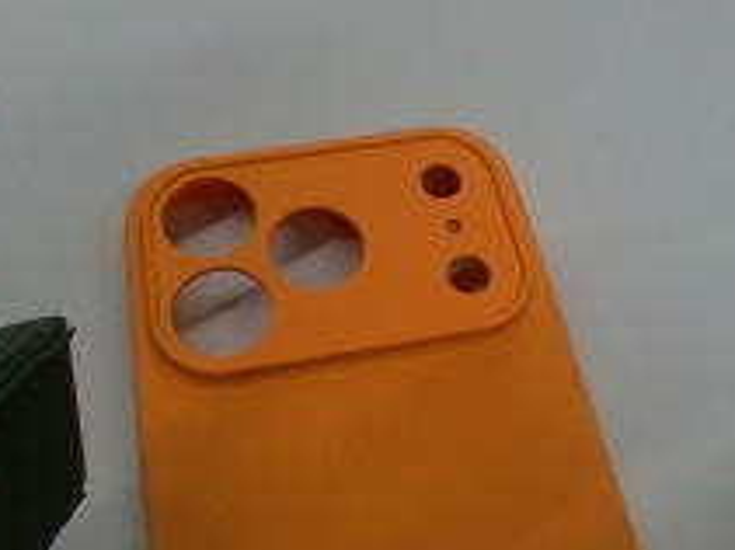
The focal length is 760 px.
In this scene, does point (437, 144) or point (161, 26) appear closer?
point (437, 144)

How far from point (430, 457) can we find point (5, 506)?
0.069 metres

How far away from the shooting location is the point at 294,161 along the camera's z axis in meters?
0.147

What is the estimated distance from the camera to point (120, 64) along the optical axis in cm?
17.1

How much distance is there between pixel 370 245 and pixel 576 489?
0.055 meters

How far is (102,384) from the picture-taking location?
0.136m

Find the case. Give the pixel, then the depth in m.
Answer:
[388, 492], 0.120 m

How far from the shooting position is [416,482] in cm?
12.1

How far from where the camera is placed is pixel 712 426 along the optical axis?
13.9 centimetres

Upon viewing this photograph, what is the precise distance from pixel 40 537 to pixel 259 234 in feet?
0.235

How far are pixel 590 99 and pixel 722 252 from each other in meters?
0.045

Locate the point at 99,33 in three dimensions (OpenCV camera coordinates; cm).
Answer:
(-6.2, -5.6, 17.5)

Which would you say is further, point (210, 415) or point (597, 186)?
point (597, 186)

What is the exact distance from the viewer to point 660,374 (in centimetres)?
14.3

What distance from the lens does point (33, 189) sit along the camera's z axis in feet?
0.507

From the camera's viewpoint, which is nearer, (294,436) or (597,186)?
(294,436)

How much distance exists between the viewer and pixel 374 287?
0.135 m

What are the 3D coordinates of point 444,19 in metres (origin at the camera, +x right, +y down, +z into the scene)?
(0.018, -0.061, 0.183)
